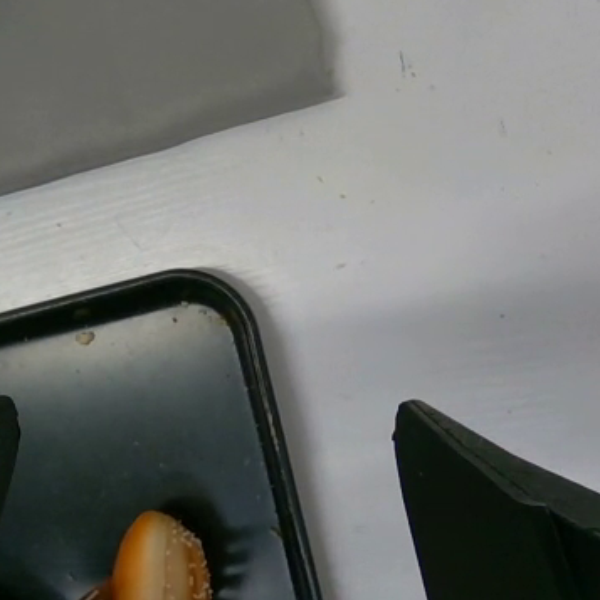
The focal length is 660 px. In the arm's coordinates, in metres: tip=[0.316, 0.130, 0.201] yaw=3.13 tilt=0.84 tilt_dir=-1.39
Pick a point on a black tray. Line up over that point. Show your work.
Black tray: pixel (256, 368)
Going straight down, the gripper lands at: (296, 351)
Gap right in the picture: about -0.016 m
Gap up in the picture: about -0.006 m
Picture right, in the arm's axes = (cos(yaw), sin(yaw)) = (cos(3.13), sin(3.13)) = (-1.000, 0.012)
Picture up, in the arm's axes = (-sin(yaw), cos(yaw)) = (-0.012, -1.000)
Move = gap right * picture right + gap up * picture up = -0.016 * (-1.000, 0.012) + (-0.006) * (-0.012, -1.000) = (0.016, 0.006) m
New position = tip + move = (0.316, 0.130) + (0.016, 0.006) = (0.332, 0.136) m
Length of the move = sqrt(0.016^2 + 0.006^2) = 0.017 m
Lined up before the move (within 0.02 m)? 0.017 < 0.02, so yes
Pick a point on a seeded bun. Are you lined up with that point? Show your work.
Seeded bun: pixel (160, 597)
Going straight down, the gripper lands at: (296, 351)
Gap right in the picture: about -0.056 m
Gap up in the picture: about -0.111 m
Picture right, in the arm's axes = (cos(yaw), sin(yaw)) = (cos(3.13), sin(3.13)) = (-1.000, 0.012)
Picture up, in the arm's axes = (-sin(yaw), cos(yaw)) = (-0.012, -1.000)
Move = gap right * picture right + gap up * picture up = -0.056 * (-1.000, 0.012) + (-0.111) * (-0.012, -1.000) = (0.057, 0.110) m
New position = tip + move = (0.316, 0.130) + (0.057, 0.110) = (0.373, 0.240) m
Length of the move = sqrt(0.057^2 + 0.110^2) = 0.124 m
Lined up (within 0.02 m)? 0.124 >= 0.02, so no
